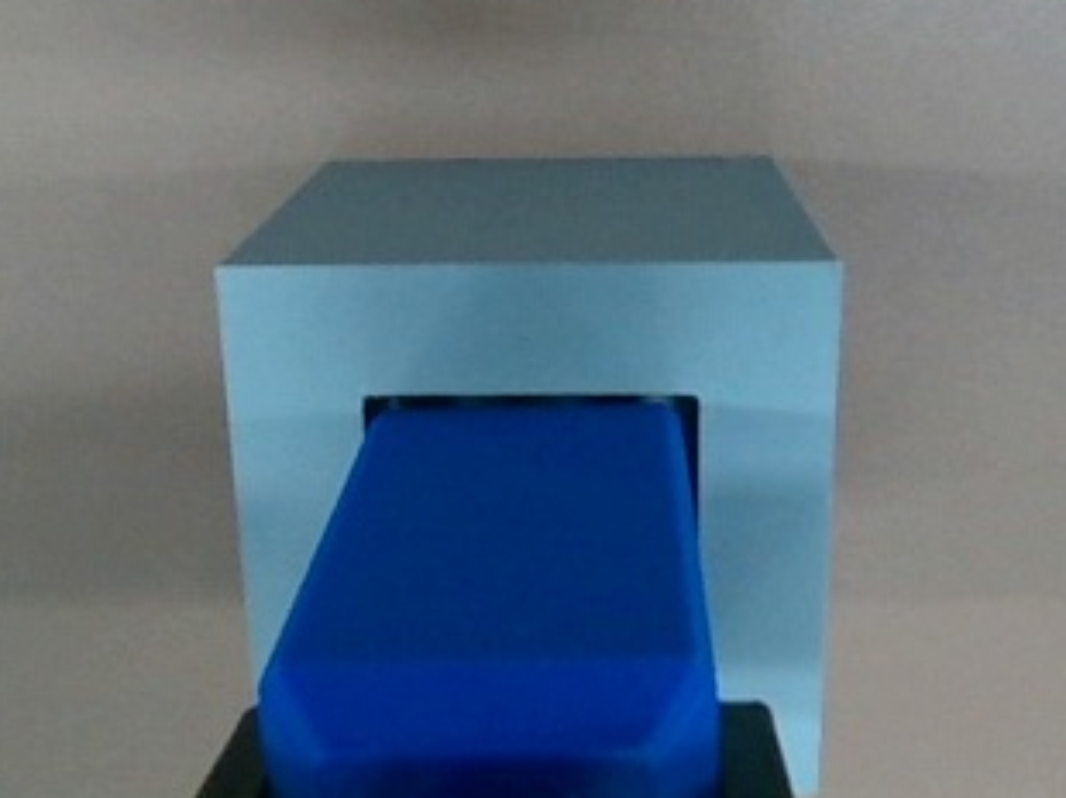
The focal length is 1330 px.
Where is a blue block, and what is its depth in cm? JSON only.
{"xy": [490, 682], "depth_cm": 13.0}
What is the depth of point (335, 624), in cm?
13.8
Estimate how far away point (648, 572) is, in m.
0.15
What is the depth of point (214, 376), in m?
0.28
